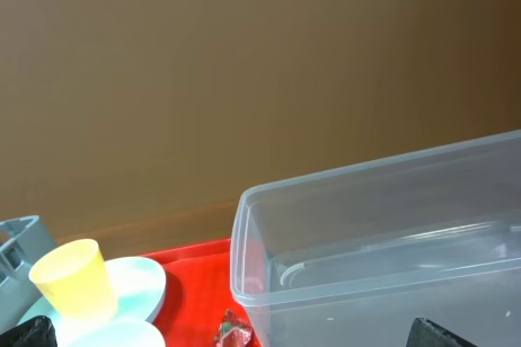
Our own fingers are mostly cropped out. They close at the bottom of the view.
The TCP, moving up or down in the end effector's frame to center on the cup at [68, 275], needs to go 14.7 cm down.
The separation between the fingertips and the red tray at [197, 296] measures 33.4 cm.
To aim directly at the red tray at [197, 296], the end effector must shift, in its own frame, down.
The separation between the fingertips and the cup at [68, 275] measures 31.5 cm.
